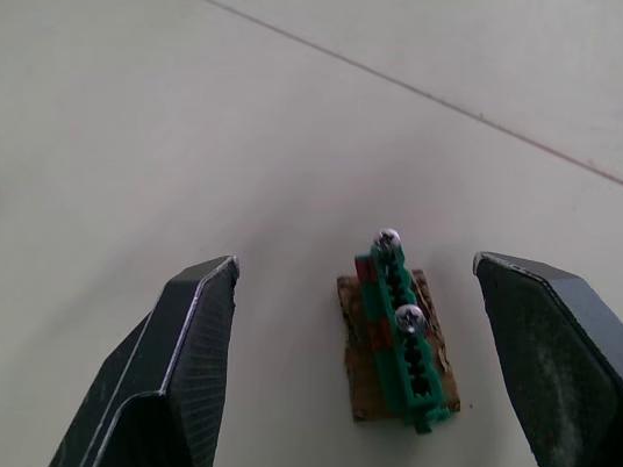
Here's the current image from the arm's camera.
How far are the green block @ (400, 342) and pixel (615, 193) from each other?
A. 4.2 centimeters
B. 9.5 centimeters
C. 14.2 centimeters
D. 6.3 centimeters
B
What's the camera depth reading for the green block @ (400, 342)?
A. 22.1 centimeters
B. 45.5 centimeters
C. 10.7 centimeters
C
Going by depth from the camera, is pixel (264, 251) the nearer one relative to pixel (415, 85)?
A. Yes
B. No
A
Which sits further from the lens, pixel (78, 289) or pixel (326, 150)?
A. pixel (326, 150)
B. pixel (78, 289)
A
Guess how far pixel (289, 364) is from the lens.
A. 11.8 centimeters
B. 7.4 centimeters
A
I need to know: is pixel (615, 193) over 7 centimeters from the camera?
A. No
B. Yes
B
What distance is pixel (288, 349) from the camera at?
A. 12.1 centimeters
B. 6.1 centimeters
A
